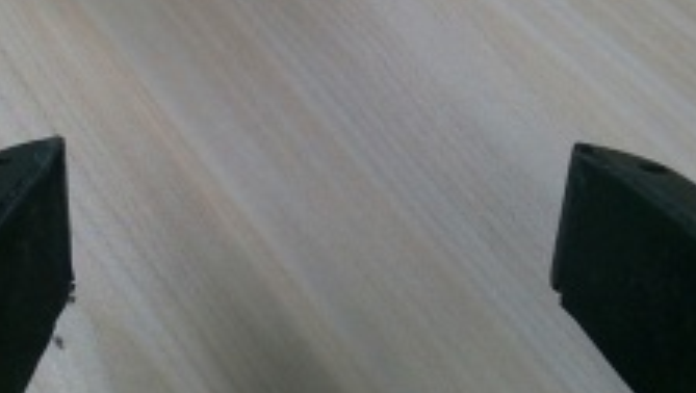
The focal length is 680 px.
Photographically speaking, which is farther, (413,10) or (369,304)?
(413,10)

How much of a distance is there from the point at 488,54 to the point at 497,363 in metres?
0.073

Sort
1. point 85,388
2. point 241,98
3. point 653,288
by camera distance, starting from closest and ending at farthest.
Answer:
point 653,288, point 85,388, point 241,98

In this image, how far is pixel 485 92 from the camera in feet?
0.557

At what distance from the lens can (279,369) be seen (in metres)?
0.146

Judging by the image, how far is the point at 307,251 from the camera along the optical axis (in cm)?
15.4

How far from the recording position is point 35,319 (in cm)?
8.3

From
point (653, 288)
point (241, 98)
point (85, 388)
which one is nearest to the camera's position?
point (653, 288)

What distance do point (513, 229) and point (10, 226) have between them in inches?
4.53

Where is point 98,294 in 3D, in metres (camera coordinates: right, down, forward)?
(-0.055, 0.022, 0.145)

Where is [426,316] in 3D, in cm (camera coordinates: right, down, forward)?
(1.6, 2.5, 15.3)

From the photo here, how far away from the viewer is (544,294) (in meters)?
0.158

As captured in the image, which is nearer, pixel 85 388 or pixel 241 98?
pixel 85 388

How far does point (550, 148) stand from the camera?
0.168 metres

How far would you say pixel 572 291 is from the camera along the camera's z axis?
0.337ft

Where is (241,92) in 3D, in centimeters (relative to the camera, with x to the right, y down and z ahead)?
(-2.6, -2.5, 16.2)

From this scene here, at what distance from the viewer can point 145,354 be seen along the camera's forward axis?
14.3 centimetres

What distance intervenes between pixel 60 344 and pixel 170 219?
35 mm

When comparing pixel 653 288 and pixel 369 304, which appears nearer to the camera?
pixel 653 288

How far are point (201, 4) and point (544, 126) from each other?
89 mm

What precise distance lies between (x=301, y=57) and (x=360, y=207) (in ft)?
0.132

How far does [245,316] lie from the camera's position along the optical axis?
5.83 inches

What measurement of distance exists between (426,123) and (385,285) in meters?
0.040
